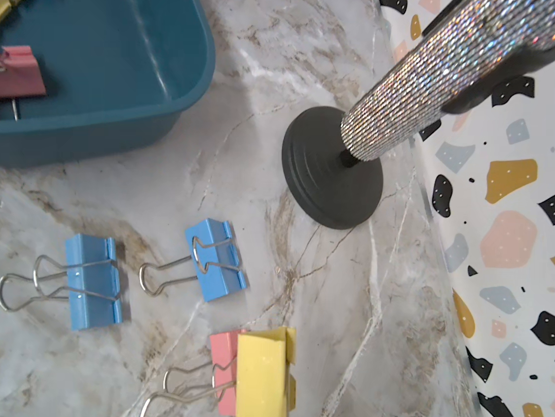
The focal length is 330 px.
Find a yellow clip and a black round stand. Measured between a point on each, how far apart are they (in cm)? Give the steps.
Yellow clip: pixel (260, 398), depth ≈ 11.5 cm
Black round stand: pixel (332, 167), depth ≈ 30.2 cm
Gap across the image ≈ 13.1 cm
Depth gap = 30.2 − 11.5 = 18.7 cm
Total distance = √(gap across the image² + depth gap²) = √(13.1² + 18.7²) = 22.8 cm
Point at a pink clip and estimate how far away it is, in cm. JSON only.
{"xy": [222, 372], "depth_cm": 22.7}
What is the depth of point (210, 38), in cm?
20.6
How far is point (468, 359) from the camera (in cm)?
39.9
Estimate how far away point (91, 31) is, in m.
0.23
